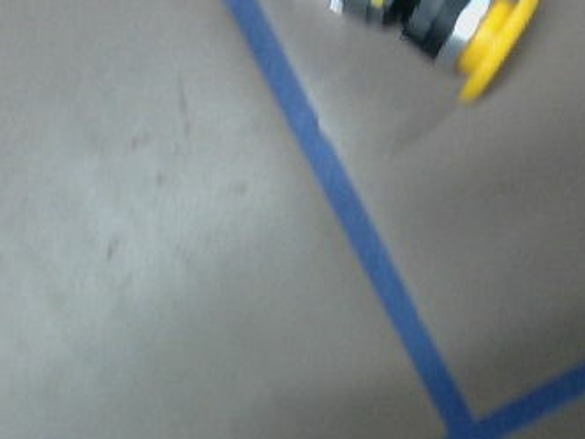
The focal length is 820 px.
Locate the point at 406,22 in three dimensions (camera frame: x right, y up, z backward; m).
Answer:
(0.035, 0.060, -0.260)

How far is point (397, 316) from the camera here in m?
0.29

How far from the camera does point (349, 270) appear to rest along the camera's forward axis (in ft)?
0.95

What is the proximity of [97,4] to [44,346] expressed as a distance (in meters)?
0.12

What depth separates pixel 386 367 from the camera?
0.29m

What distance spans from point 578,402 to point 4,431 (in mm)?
212

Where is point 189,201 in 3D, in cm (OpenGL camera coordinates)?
(-3.7, 0.6, -29.3)

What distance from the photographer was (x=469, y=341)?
0.944ft

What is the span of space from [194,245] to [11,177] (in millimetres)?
72

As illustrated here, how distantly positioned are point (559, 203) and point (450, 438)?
0.298ft

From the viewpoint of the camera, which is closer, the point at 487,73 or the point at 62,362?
the point at 487,73

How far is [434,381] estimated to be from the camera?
289mm

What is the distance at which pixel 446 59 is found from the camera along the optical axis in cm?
26.1

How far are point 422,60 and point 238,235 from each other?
87 millimetres

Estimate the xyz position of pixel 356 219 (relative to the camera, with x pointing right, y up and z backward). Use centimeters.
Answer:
(2.3, 0.0, -28.9)

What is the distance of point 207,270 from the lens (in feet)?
0.96

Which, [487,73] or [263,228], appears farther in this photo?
[263,228]

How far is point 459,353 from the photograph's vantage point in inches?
11.34

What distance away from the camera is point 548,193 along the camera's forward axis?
0.28 m

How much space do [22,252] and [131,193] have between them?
0.05 metres
